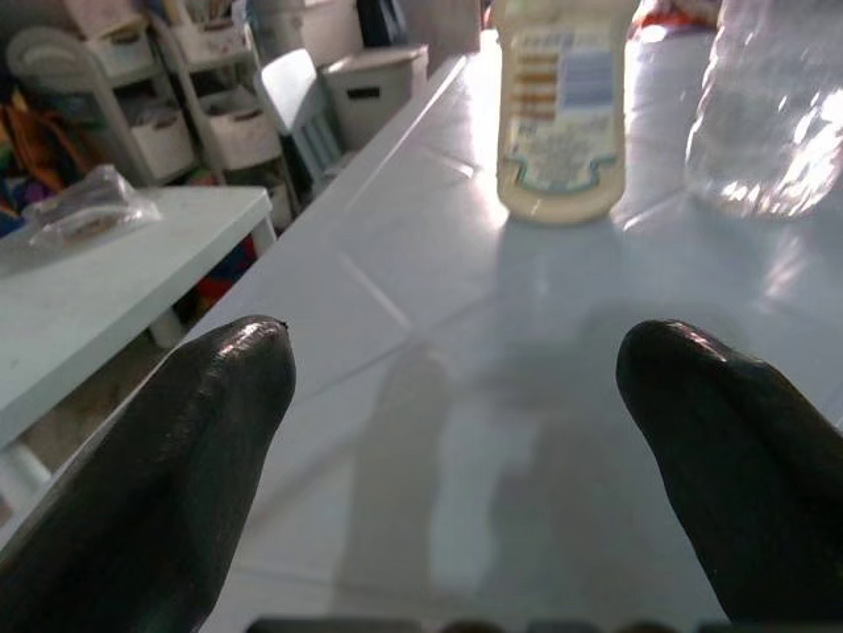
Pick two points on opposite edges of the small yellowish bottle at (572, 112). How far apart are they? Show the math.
Actual span ≈ 5.4 cm
Edges: (498, 112), (623, 112)
Apparent span = 623 - 498 = 125 px
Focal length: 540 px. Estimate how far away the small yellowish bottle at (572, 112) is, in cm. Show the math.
Depth = focal length * actual span / apparent span = 540 * 5.4 / 125 = 23.3 cm
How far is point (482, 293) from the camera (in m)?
0.216
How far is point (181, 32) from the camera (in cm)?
133.8
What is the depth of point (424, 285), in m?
0.227
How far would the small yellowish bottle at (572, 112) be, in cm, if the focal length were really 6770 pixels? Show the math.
Depth = focal length * actual span / apparent span = 6770 * 5.4 / 125 = 292.5 cm
